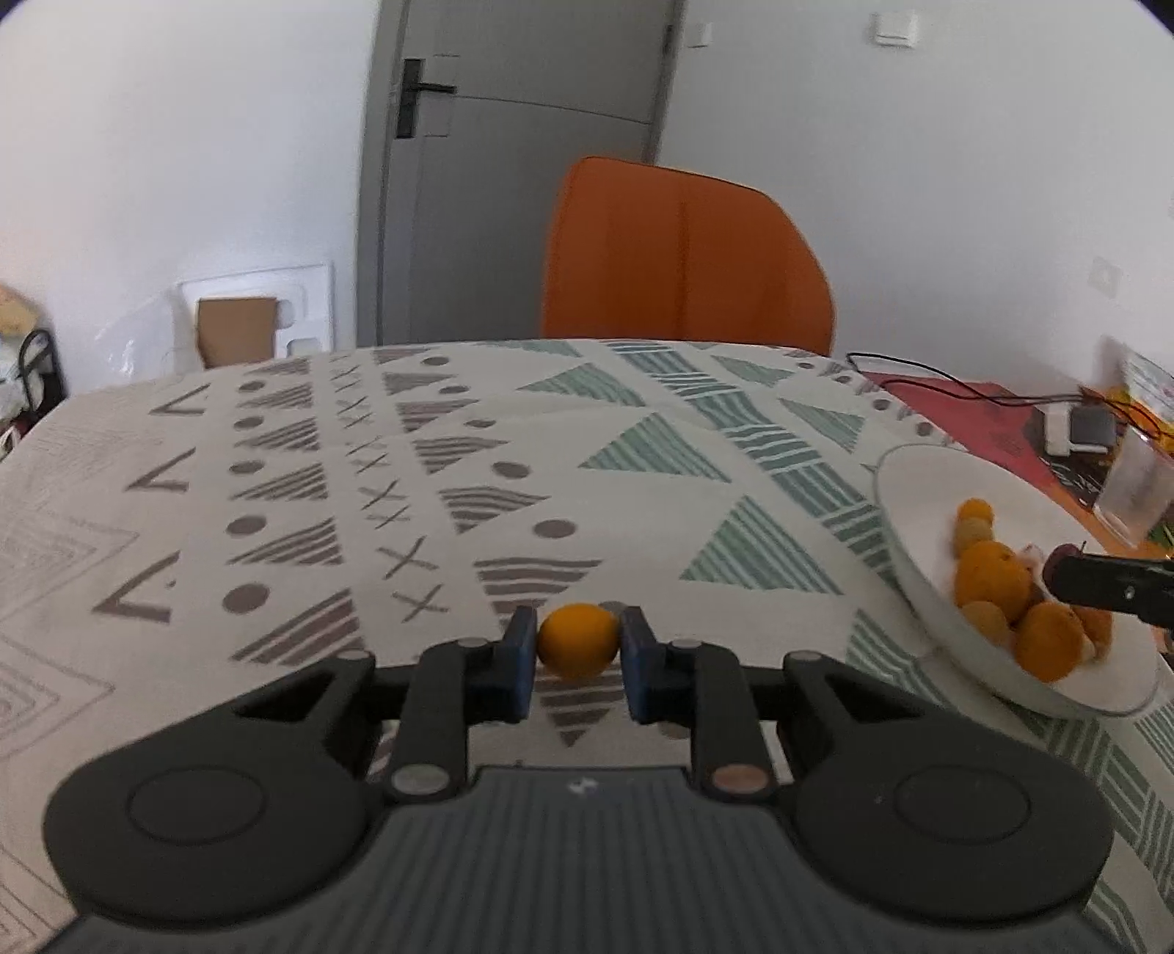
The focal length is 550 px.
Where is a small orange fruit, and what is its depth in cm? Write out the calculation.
Pixel: (577, 637)
Edges: (578, 603), (578, 681)
Span in the image = 681 − 603 = 78 px
Real span ≈ 2.0 cm
Distance from the camera = focal length × real span / span in the image = 550 × 2.0 / 78 = 14.1 cm
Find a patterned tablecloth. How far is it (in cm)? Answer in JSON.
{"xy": [441, 470], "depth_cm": 24.8}
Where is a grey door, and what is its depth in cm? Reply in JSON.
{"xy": [512, 169], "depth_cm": 134.7}
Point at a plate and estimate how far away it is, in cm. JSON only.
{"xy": [910, 565], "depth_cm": 18.9}
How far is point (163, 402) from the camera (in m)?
0.270
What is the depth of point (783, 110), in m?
0.993
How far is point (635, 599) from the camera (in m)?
0.202
